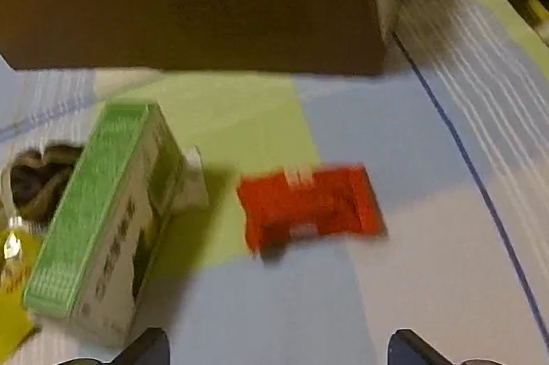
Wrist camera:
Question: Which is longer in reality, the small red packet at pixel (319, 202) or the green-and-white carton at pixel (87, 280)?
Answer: The green-and-white carton

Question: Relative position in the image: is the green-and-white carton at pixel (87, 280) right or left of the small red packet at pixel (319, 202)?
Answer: Left

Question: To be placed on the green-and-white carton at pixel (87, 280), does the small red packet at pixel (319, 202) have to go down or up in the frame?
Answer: Down

